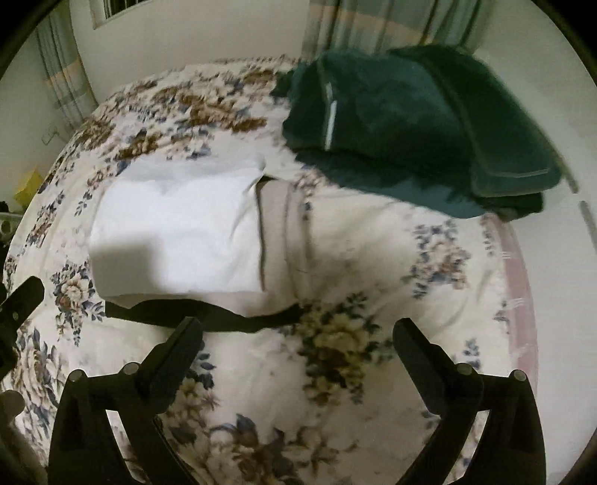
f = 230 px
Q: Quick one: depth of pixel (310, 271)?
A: Approx. 40.6 cm.
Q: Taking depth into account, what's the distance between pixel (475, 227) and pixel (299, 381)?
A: Approx. 61.1 cm.
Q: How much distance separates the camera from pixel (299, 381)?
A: Approx. 33.1 cm.
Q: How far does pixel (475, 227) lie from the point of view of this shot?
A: Approx. 50.6 cm.
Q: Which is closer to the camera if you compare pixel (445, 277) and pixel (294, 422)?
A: Pixel (294, 422).
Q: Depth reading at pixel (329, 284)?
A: Approx. 40.2 cm.
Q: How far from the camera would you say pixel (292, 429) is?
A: Approx. 29.6 cm.
